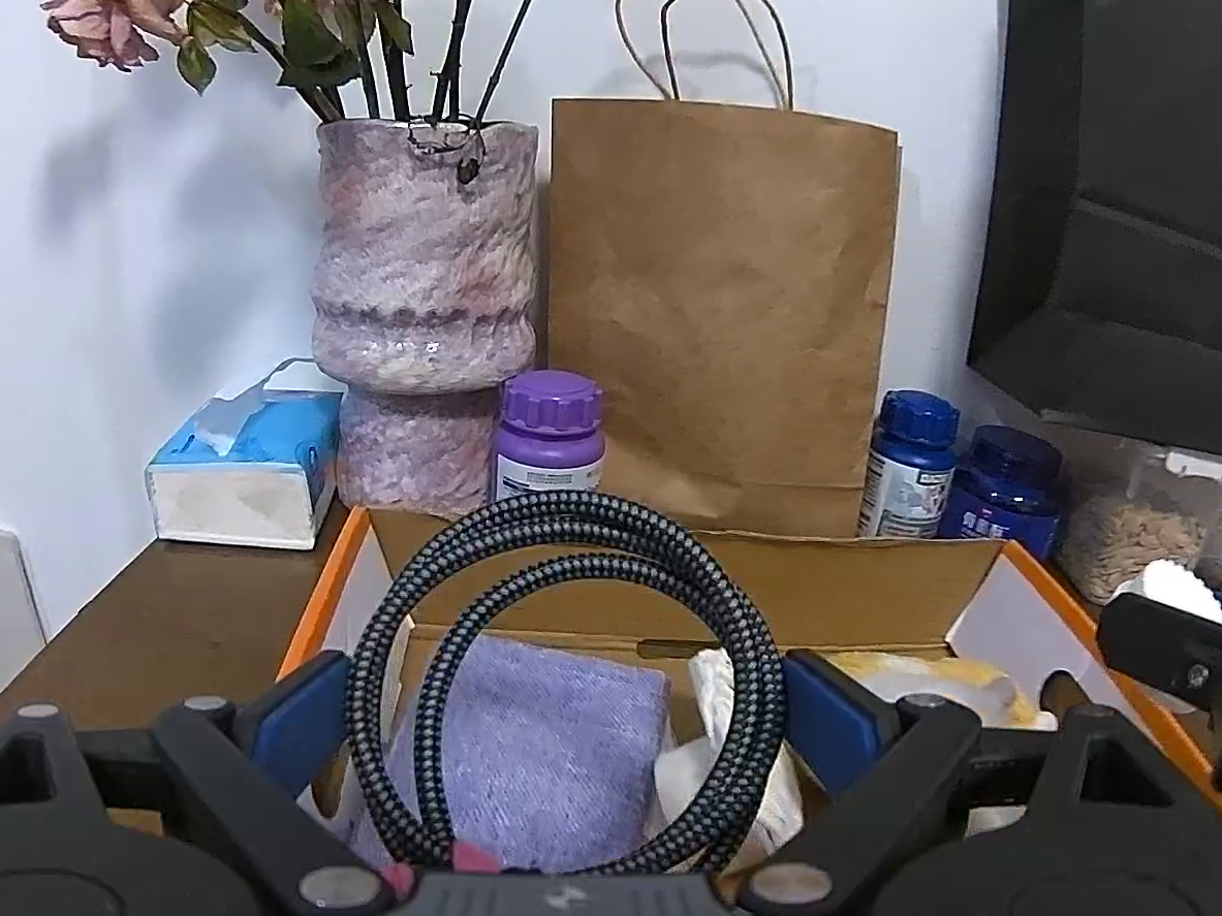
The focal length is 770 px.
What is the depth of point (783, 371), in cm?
42.5
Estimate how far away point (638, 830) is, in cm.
23.6
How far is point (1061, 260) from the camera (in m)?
0.351
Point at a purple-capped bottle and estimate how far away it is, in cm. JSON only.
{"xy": [547, 447], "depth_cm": 41.4}
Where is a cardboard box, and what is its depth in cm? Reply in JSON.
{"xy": [983, 601], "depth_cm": 36.0}
